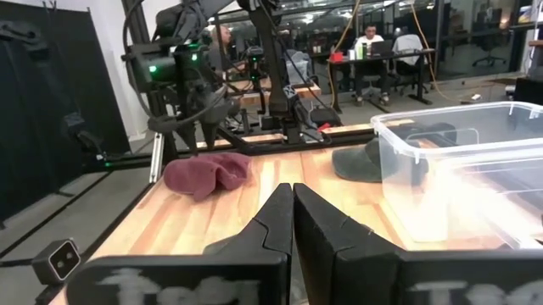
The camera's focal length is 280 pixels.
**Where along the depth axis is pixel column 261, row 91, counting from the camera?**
166.3 cm.

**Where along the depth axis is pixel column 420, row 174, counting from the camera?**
34.3 cm.

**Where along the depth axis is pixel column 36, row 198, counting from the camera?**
243.7 cm.

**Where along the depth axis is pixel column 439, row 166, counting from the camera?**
32.1 cm.

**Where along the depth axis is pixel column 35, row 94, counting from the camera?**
247.6 cm.

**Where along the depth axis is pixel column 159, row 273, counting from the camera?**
3.3 cm.

